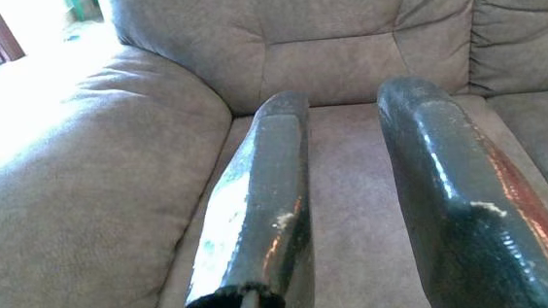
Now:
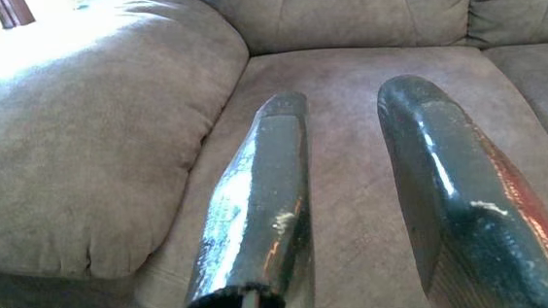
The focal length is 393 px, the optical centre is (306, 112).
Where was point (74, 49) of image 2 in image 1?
[21, 158]
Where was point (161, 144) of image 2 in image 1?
[121, 276]
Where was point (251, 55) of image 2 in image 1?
[234, 118]
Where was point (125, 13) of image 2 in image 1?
[87, 92]
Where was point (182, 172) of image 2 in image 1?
[148, 303]
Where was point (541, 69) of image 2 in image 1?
out of view
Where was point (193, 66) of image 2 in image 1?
[164, 155]
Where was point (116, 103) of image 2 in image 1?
[64, 234]
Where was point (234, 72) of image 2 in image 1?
[214, 146]
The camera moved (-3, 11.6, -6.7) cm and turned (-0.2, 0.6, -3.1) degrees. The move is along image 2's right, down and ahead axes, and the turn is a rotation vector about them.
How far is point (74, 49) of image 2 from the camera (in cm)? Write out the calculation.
Same point in image 1: (21, 158)
Lens distortion: small
With the camera's turn undone = (21, 158) rotated by (0.2, -0.6, 3.1) degrees = (13, 141)
Disparity in y = 141 - 49 = 92 px
Pixels from centre = 141 - 112 = 29 px
Depth = (focal length * move down - pixels from centre * move ahead) / disparity = (393 * 11.6 - 29 * (-6.7)) / 92 = (4558.8 - (-194.3)) / 92 = 4753.1 / 92 = 51.7 cm
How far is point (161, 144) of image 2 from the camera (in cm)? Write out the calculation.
Same point in image 1: (121, 276)
Lens distortion: small
With the camera's turn undone = (121, 276) rotated by (0.2, -0.6, 3.1) degrees = (108, 265)
Disparity in y = 265 - 144 = 121 px
Pixels from centre = 265 - 112 = 153 px
Depth = (focal length * move down - pixels from centre * move ahead) / disparity = (393 * 11.6 - 153 * (-6.7)) / 121 = (4558.8 - (-1025.1)) / 121 = 5583.9 / 121 = 46.1 cm
